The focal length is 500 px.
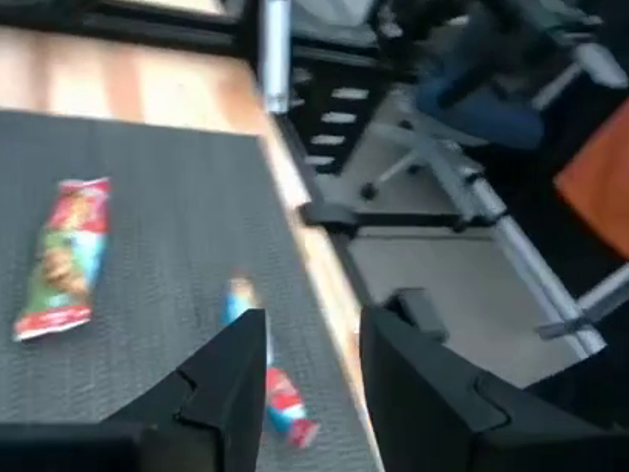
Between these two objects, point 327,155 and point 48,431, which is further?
point 327,155

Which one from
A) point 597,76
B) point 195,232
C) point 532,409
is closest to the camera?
point 532,409

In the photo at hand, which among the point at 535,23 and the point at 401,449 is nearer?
the point at 401,449

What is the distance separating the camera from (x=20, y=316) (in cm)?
31.0

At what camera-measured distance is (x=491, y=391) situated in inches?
2.75

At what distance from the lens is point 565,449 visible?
4.5cm

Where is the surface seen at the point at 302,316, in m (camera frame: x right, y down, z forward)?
(-0.010, 0.065, 0.403)

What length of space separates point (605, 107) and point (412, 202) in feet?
2.391

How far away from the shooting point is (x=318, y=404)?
1.163ft

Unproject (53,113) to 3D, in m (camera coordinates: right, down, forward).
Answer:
(-0.249, -0.117, 0.455)

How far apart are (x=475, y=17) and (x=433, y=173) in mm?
1632

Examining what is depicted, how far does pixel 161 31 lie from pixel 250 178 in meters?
0.251

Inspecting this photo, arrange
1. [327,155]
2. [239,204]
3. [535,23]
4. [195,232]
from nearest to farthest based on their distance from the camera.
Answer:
[195,232]
[239,204]
[535,23]
[327,155]

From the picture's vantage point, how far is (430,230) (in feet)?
7.048

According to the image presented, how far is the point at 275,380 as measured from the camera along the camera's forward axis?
0.321 metres

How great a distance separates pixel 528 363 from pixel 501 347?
10.3 centimetres

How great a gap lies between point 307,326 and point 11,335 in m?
0.212

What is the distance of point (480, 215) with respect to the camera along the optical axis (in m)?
2.257

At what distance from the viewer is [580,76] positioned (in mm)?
1858

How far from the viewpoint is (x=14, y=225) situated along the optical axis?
355 millimetres

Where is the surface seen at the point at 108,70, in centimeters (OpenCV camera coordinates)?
(-22.7, -18.3, 53.4)

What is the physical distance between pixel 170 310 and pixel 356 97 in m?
0.507

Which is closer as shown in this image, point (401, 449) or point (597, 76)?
point (401, 449)
